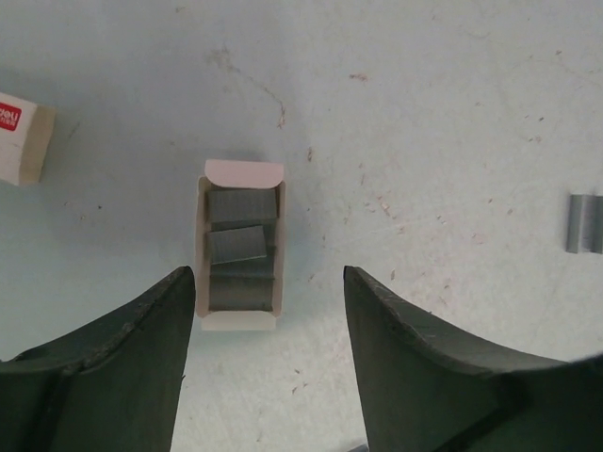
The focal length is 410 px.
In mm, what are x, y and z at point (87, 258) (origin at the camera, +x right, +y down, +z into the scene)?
(-86, 13, 156)

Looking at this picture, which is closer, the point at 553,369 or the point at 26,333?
the point at 553,369

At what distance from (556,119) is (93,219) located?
201mm

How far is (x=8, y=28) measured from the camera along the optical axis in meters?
0.14

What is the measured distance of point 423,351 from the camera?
7.5cm

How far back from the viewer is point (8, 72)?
0.14 meters

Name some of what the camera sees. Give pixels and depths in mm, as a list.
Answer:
- loose staple strip (588, 225): 191 mm
- small open white tray (243, 174): 150 mm

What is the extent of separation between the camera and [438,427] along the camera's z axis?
0.07 m

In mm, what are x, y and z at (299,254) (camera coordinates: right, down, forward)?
(-1, 12, 170)

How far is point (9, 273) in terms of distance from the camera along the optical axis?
0.496 feet

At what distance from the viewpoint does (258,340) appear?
170mm

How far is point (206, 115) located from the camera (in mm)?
159

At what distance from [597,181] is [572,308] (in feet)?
0.19

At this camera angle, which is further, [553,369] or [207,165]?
[207,165]

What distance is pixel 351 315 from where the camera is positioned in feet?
0.44

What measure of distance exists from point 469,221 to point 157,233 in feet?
0.44

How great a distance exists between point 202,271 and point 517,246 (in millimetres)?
139

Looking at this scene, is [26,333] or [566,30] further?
[566,30]
